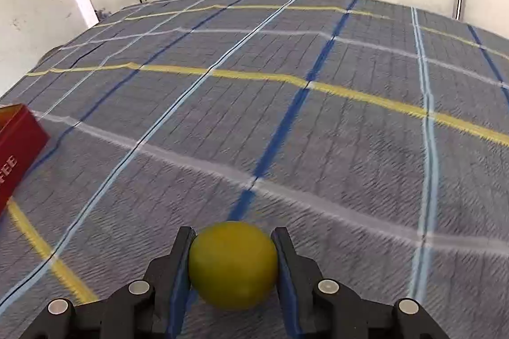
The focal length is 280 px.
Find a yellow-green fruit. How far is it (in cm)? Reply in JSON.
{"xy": [233, 257], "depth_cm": 9.6}
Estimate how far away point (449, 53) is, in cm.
22.5
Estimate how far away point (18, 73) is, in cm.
125.5
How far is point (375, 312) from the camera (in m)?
0.069
